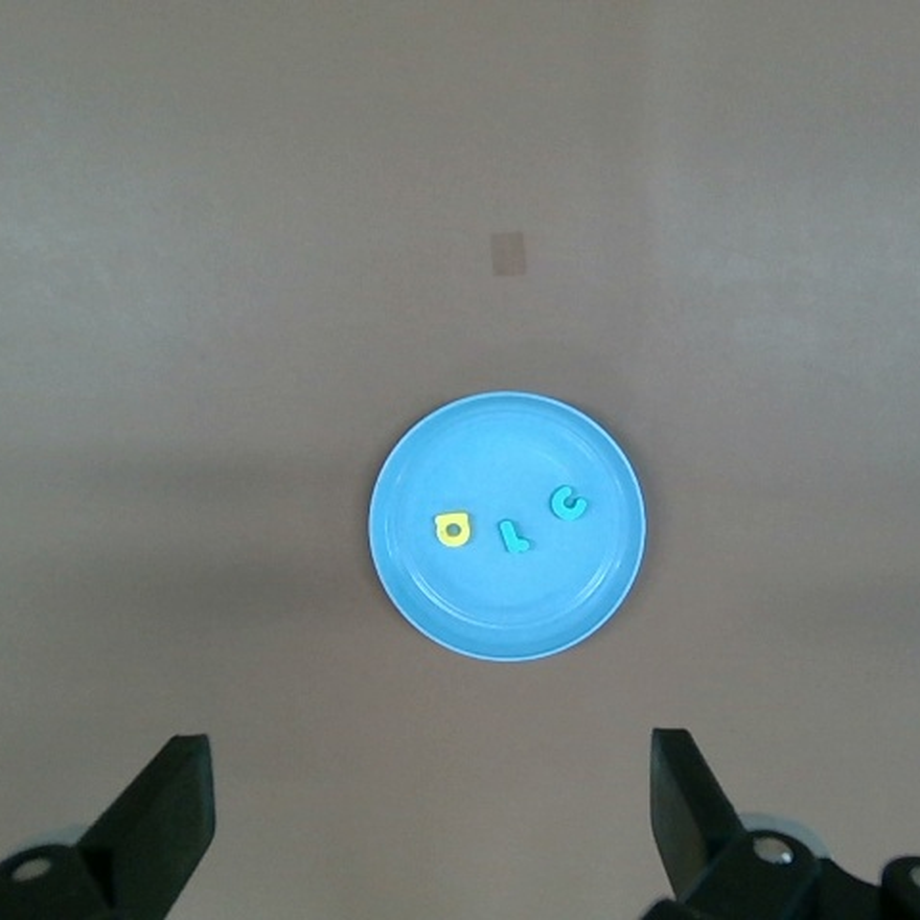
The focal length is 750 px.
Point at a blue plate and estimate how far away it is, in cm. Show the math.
Pixel: (508, 526)
Endpoints: (370, 527), (644, 527)
Span in the image = 644 - 370 = 274 px
Actual span ≈ 19.8 cm
Depth = focal length * actual span / span in the image = 750 * 19.8 / 274 = 54.2 cm
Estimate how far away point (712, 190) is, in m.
0.518
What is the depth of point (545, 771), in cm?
58.5
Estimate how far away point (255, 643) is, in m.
0.577
